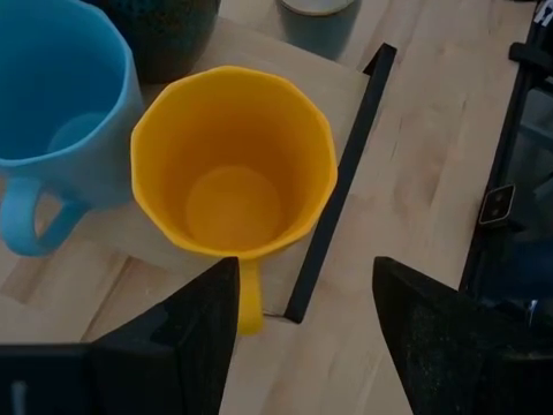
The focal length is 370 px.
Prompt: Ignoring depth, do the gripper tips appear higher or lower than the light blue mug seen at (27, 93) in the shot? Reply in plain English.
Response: In the shot, the gripper tips appear lower than the light blue mug seen at (27, 93).

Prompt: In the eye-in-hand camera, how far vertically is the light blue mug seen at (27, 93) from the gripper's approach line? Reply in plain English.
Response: Nudge it 0.047 m up.

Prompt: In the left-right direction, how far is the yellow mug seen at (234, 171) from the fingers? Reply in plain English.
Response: 0.038 m to the left.

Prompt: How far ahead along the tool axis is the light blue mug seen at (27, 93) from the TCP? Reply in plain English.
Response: Around 0.110 m forward.

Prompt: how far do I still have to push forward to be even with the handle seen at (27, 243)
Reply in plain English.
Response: The handle seen at (27, 243): 0.047 m.

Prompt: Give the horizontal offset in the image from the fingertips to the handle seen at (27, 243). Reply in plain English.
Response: 0.117 m to the left to line up with the handle seen at (27, 243).

